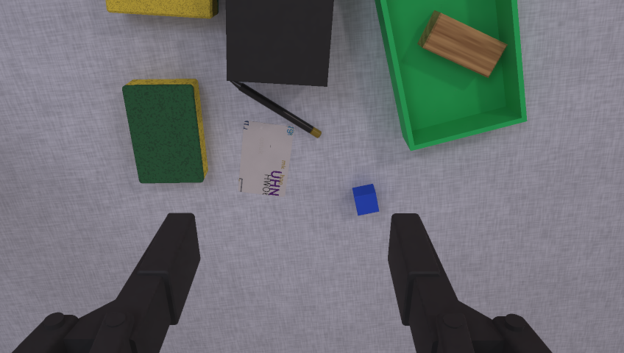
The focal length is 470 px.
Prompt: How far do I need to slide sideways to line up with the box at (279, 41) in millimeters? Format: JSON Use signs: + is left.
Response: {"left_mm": 22}

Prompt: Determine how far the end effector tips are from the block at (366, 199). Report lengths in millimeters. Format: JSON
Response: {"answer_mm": 355}

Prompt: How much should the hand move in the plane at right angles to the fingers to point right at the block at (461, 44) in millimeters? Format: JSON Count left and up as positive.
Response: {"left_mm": -146, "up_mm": 4}

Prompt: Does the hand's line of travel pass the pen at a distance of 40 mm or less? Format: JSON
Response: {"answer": false}

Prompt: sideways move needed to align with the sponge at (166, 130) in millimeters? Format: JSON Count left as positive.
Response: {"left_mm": 142}

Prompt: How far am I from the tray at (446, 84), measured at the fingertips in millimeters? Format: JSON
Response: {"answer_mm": 367}

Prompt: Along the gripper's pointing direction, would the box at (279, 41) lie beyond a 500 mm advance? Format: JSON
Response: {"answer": false}

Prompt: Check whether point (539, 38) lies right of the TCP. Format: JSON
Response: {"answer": true}

